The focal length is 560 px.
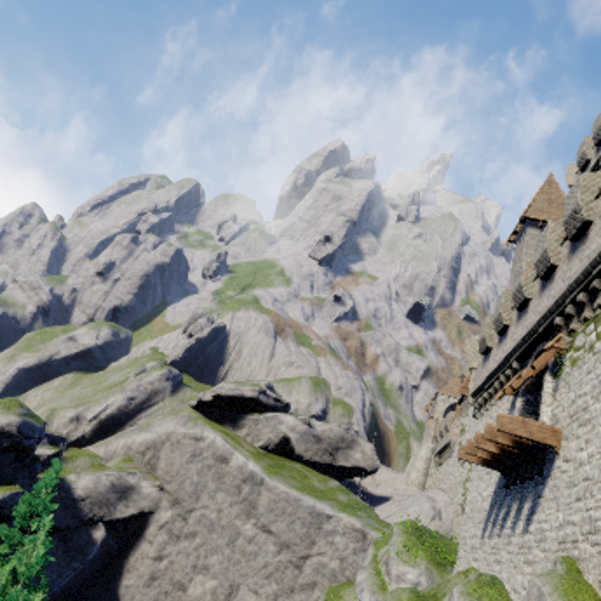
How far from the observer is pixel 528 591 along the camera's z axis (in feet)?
50.6

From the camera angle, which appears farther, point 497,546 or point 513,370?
point 513,370

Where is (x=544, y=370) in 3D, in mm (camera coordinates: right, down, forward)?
(9310, 2606, 23690)

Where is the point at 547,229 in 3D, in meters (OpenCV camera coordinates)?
(9.01, -2.77, 22.08)

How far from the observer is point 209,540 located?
47.0m

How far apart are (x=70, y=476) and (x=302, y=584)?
20626mm

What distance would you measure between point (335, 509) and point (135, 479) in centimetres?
1762

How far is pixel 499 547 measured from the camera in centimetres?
2245

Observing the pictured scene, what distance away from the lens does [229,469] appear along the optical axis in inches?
1947

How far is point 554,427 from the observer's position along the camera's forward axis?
18902 mm

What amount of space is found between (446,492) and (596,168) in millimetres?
34244

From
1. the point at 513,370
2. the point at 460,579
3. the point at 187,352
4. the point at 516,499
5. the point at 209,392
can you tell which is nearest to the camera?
the point at 460,579

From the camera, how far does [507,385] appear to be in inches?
995

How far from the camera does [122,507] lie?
48.5 meters

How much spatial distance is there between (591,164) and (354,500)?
32.5m

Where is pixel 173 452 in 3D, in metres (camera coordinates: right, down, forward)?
(-12.07, 13.83, 51.60)

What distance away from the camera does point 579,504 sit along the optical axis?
16225 mm

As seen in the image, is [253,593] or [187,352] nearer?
[253,593]

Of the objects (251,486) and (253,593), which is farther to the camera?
(251,486)

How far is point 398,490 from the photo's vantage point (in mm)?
66265

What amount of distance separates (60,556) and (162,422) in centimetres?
1508

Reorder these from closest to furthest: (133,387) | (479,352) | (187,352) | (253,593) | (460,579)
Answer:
1. (460,579)
2. (479,352)
3. (253,593)
4. (133,387)
5. (187,352)

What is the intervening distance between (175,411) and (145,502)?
34.8 ft
